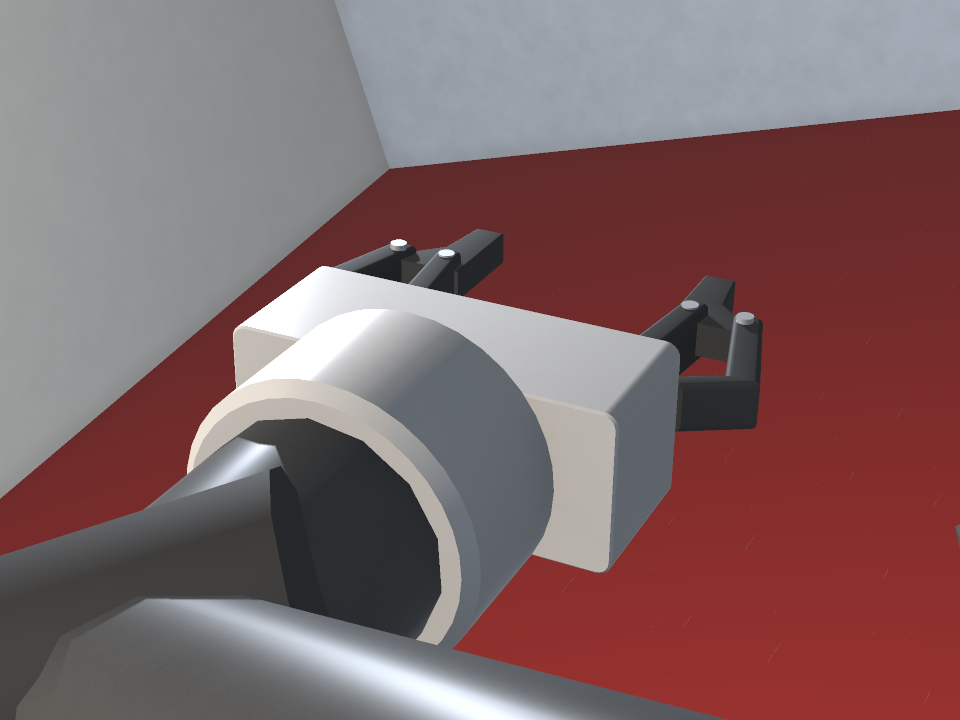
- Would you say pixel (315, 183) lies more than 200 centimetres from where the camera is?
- Yes
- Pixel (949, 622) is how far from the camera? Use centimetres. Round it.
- 196 centimetres
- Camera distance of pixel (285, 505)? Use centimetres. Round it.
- 31 centimetres
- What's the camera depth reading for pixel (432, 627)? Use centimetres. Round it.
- 37 centimetres
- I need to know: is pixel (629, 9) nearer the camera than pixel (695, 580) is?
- No
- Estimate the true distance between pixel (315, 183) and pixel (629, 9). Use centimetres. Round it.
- 78 centimetres
